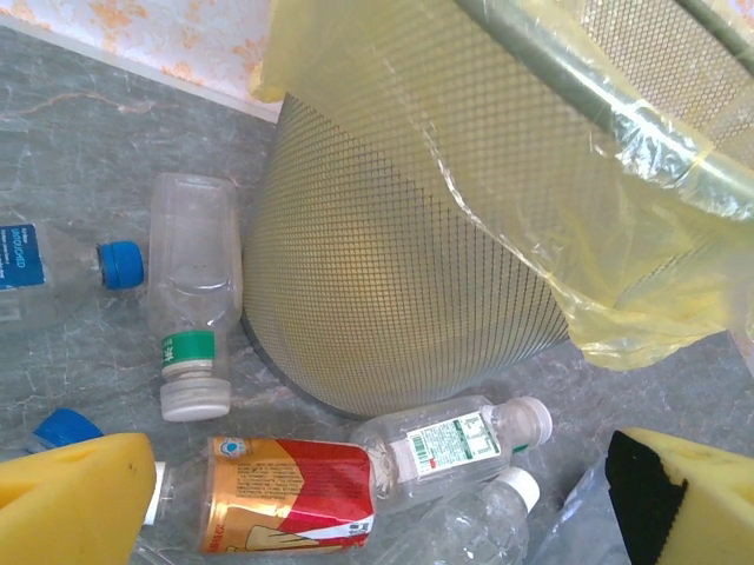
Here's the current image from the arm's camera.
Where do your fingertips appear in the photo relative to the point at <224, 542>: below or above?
above
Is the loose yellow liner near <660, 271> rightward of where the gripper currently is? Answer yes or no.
yes
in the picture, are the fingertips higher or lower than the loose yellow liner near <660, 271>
lower
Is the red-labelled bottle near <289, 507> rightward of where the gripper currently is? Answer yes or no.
no
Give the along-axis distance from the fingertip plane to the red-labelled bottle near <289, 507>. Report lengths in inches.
3.8 inches
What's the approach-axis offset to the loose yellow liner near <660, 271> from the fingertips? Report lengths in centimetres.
7.2 centimetres
